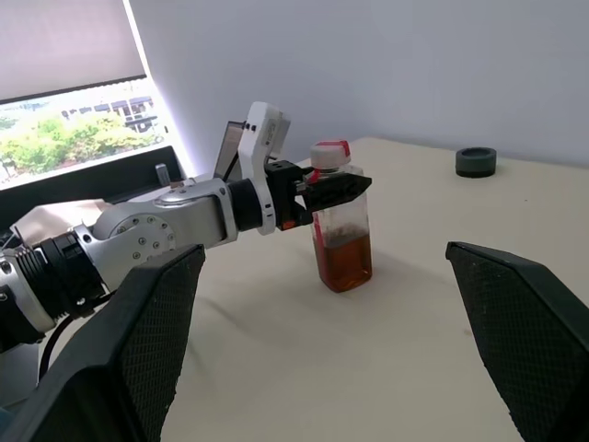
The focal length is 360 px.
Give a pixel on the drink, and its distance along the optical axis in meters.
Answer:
(342, 259), 0.380 meters

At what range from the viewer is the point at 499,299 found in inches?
3.09

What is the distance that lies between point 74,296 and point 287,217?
0.188 meters

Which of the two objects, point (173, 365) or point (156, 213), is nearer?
point (173, 365)

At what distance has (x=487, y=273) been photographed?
83mm

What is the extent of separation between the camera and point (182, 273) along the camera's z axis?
0.276 ft

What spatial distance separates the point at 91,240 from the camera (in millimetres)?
276

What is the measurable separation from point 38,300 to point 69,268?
3.0cm

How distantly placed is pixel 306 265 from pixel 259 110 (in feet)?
0.683

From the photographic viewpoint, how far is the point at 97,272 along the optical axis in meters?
0.274

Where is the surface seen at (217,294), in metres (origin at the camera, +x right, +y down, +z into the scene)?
(-0.086, 0.087, 0.432)

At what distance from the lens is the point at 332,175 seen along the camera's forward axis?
0.341 metres

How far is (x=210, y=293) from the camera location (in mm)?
437

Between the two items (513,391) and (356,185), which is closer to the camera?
(513,391)

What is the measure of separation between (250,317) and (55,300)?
0.600 ft

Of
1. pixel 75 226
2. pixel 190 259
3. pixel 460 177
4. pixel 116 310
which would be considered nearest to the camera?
pixel 116 310

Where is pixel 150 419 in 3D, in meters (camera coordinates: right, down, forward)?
(-0.026, 0.037, 0.067)

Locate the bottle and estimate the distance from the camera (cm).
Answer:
(340, 226), 36.6 cm

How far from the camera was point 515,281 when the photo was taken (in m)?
0.073
